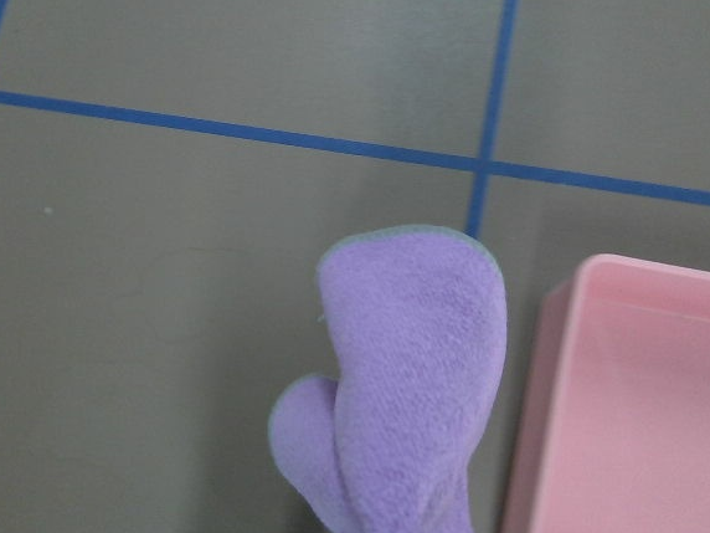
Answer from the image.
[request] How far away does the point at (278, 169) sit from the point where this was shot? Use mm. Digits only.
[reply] 424
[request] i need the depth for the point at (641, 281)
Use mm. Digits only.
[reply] 328
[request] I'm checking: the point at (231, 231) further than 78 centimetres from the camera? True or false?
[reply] False.
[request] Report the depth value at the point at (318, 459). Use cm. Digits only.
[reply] 19.5
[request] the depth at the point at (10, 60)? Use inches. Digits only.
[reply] 17.7
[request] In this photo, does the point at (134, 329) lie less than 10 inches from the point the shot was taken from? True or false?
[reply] False.
